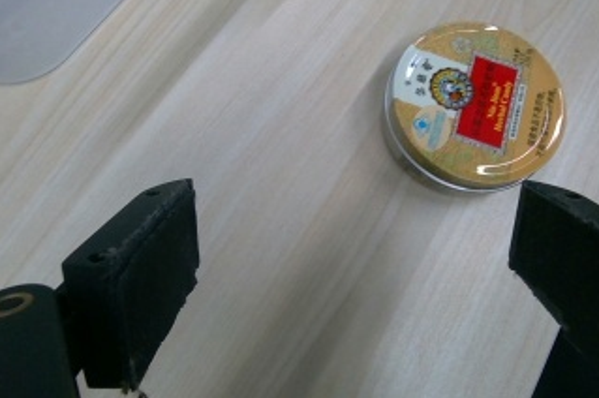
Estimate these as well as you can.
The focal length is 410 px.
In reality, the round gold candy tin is 7.0 centimetres wide.
